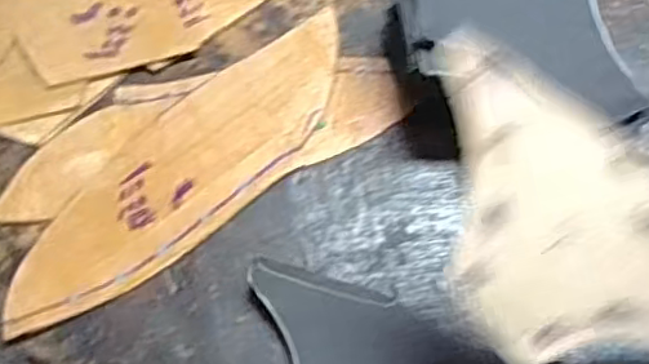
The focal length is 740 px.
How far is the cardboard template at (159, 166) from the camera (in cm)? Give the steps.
Endpoints: (0, 325), (339, 51)
True size ≈ 21.0 cm
Size in pixels = √((339 - 0)² + (325 - 51)²) = 436 px
Distance from the camera = focal length × true size / size in pixels = 740 × 21.0 / 436 = 35.6 cm
